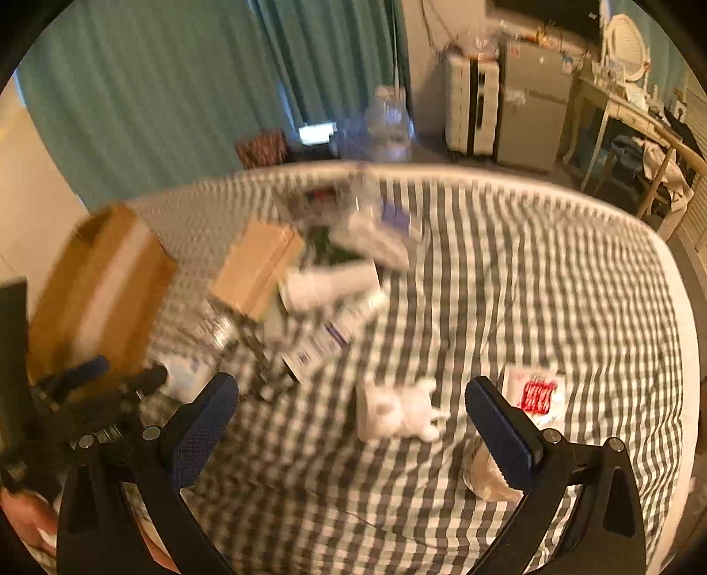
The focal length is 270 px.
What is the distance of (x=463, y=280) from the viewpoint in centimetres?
26.3

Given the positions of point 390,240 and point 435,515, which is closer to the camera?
point 435,515

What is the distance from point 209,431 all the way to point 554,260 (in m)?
0.34

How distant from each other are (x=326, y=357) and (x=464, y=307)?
0.460 feet

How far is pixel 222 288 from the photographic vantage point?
26.4 cm

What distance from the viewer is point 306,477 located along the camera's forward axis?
0.629 ft

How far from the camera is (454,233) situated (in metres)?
0.29

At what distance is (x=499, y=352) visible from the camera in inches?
8.62

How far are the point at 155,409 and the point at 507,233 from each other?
0.46 metres

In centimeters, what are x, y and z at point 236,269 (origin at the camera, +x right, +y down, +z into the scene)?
(-12.3, -2.8, 26.8)

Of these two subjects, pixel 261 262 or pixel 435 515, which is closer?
pixel 435 515

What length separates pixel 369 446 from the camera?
0.20 m

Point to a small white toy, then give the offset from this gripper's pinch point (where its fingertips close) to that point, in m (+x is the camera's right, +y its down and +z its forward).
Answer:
(400, 414), offset (0.034, 0.052, 0.060)

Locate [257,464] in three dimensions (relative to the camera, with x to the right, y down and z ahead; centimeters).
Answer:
(-8.6, 15.1, 20.2)

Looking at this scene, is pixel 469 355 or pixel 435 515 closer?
pixel 435 515

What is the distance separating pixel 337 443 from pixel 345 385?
2.08 inches

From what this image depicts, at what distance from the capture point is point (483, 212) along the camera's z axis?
293 millimetres

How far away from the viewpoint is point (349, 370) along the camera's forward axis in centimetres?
23.9
